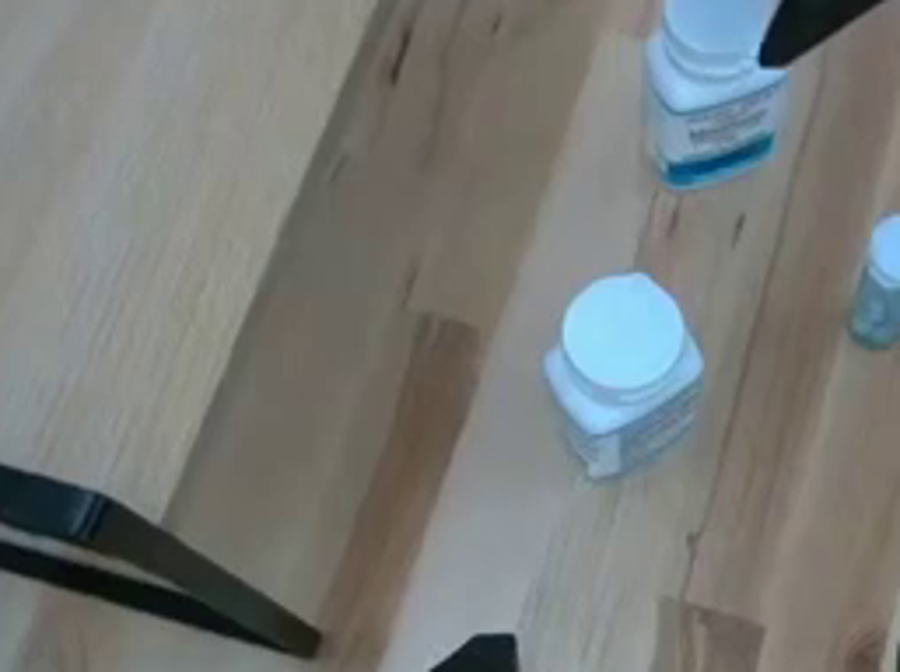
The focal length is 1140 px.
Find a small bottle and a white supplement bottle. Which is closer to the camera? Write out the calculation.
Small bottle: pixel (712, 92), depth ≈ 40.9 cm
White supplement bottle: pixel (628, 355), depth ≈ 36.0 cm
Compare the depths: 36.0 < 40.9
Closer: white supplement bottle
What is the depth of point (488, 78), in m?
0.489
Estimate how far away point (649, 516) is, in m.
0.432
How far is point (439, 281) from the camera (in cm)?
46.1
